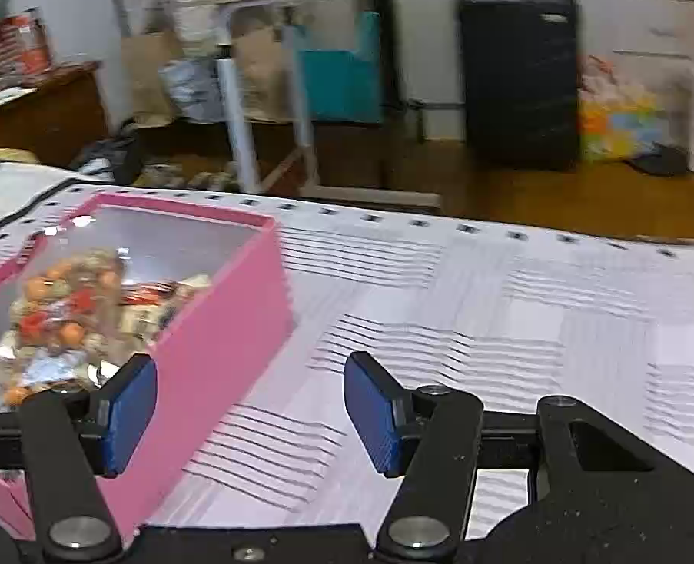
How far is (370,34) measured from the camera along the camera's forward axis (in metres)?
1.559

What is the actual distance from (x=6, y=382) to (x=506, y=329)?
37.9 cm

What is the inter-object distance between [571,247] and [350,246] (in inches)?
9.20

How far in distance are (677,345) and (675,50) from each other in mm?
1544

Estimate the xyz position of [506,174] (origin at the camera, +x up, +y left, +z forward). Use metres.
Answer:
(0.310, -0.485, 1.654)

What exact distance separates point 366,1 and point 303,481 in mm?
1715

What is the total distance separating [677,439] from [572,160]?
4.688 ft

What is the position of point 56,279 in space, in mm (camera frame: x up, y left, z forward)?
(0, 204, 369)

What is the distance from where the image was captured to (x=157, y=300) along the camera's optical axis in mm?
403

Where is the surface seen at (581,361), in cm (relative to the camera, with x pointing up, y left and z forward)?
(-6.4, -18.6, 42.2)

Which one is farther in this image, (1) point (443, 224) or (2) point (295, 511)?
(1) point (443, 224)

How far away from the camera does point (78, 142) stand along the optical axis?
1300 mm

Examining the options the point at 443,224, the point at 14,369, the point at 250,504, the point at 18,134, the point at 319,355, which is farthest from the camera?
the point at 18,134

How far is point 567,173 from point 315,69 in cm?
81.1

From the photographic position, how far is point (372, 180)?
1589 mm

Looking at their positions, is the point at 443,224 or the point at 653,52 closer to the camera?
the point at 443,224

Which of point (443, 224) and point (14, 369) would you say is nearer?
point (14, 369)

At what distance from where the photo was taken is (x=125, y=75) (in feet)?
6.043

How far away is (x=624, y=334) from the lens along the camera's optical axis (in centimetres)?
43.8

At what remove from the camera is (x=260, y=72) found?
5.164 ft

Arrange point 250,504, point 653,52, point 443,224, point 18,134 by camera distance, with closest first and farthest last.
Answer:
point 250,504 < point 443,224 < point 18,134 < point 653,52

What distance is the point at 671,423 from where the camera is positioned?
35.3 centimetres

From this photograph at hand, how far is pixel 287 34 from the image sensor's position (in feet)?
4.279
